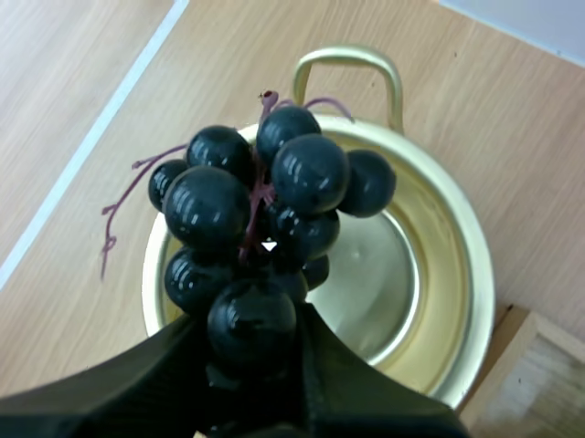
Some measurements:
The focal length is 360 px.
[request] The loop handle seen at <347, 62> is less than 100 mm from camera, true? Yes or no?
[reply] no
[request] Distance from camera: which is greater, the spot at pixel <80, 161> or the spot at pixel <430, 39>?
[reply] the spot at pixel <80, 161>
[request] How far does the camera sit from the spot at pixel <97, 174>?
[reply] 277 mm
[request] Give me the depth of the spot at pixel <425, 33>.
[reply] 239 mm
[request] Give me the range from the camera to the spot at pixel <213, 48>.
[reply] 271 mm
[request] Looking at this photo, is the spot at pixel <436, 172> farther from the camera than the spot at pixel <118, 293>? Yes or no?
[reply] no
